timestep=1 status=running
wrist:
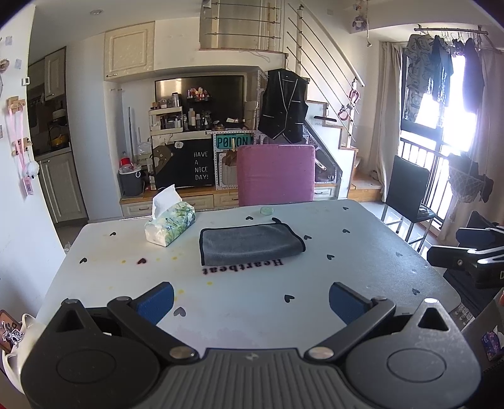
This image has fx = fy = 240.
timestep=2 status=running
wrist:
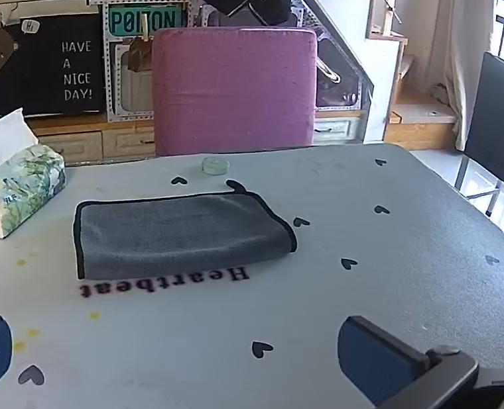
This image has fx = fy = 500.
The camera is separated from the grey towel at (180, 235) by 0.7 metres.
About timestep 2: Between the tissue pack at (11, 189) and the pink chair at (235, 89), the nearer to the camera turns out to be the tissue pack.
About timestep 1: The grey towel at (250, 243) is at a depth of 0.7 metres.
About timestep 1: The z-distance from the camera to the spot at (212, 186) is 2.3 metres.
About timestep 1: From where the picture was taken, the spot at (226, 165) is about 2.2 metres away.
